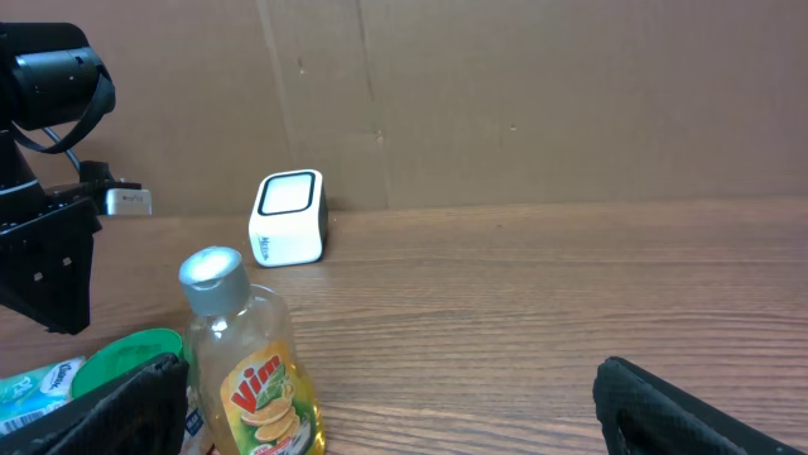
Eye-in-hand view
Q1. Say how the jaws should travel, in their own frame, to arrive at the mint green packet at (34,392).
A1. Left: 303 mm, then down: 193 mm, then forward: 174 mm

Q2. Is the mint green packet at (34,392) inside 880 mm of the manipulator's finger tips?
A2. Yes

